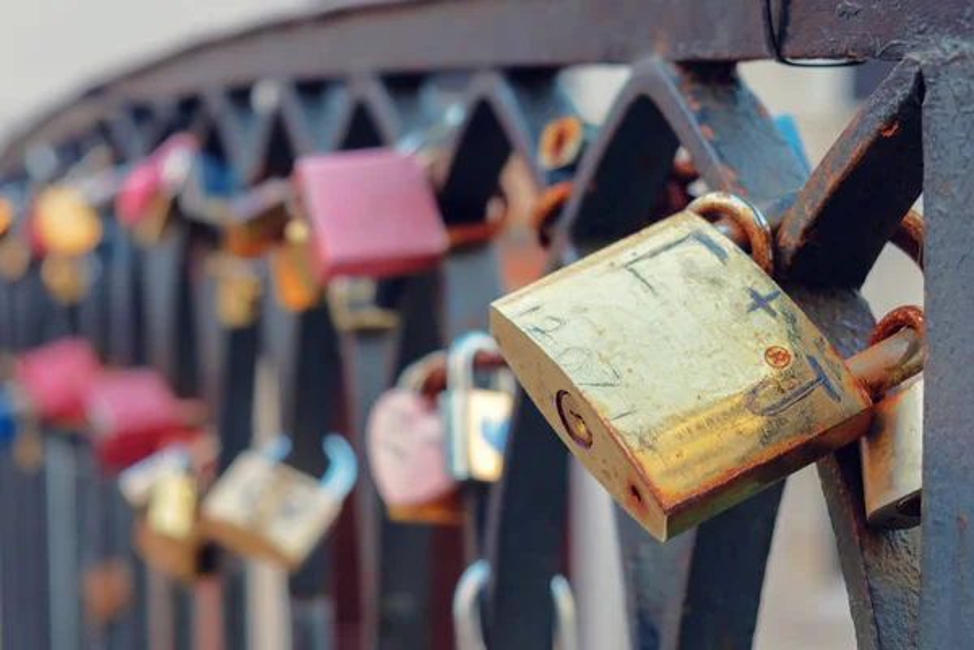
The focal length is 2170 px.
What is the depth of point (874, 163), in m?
0.441
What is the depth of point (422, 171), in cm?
65.0
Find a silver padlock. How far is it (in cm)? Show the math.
Location: (895, 459)
Endpoints: (888, 527), (905, 385)
Size in pixels = √((905 − 888)² + (527 − 385)²) = 143 px
Actual size ≈ 2.8 cm
Distance = focal length × actual size ÷ size in pixels = 2170 × 2.8 ÷ 143 = 42.5 cm
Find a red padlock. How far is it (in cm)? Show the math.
Location: (369, 213)
Endpoints: (294, 176), (445, 252)
Size in pixels = √((445 − 294)² + (252 − 176)²) = 169 px
Actual size ≈ 5.0 cm
Distance = focal length × actual size ÷ size in pixels = 2170 × 5.0 ÷ 169 = 64.2 cm
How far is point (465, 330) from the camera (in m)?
0.624
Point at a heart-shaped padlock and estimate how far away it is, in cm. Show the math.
Location: (409, 442)
Endpoints: (409, 366), (409, 506)
Size in pixels = 506 − 366 = 140 px
Actual size ≈ 4.0 cm
Distance = focal length × actual size ÷ size in pixels = 2170 × 4.0 ÷ 140 = 62.0 cm
